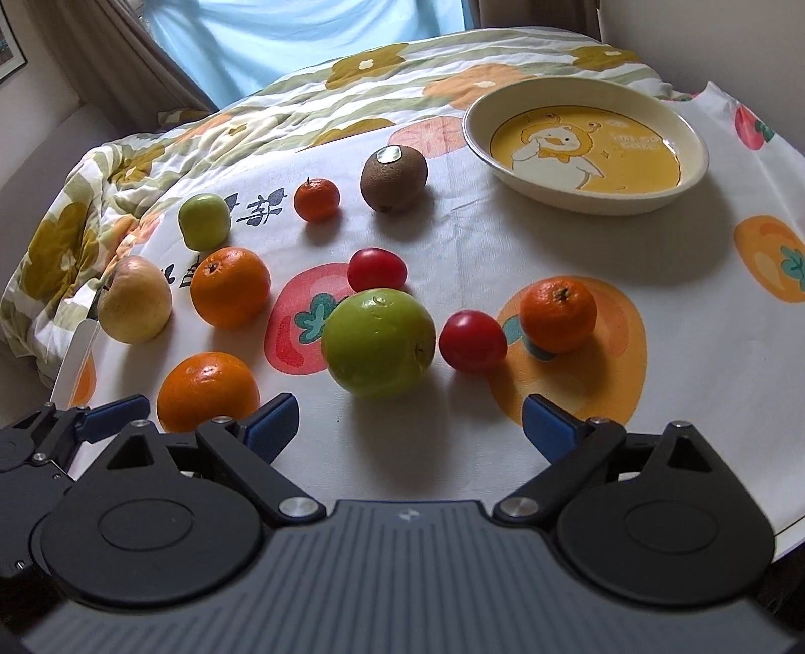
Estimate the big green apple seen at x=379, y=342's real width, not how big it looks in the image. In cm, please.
5.5 cm
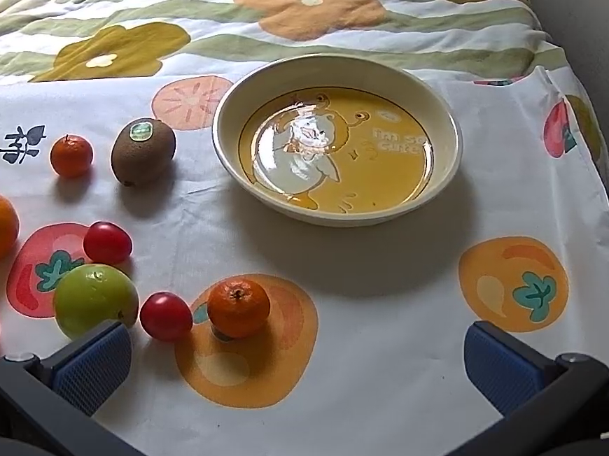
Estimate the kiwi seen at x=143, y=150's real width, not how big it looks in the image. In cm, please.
5.2 cm
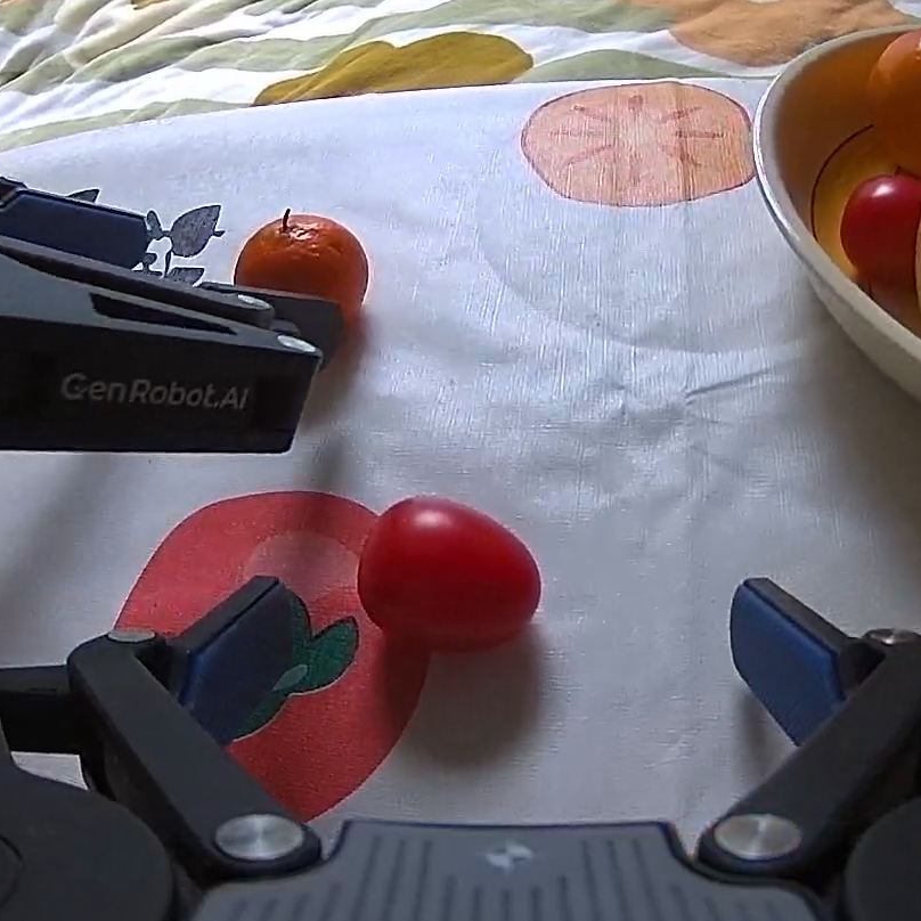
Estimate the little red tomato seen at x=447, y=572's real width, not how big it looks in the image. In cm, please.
3.5 cm
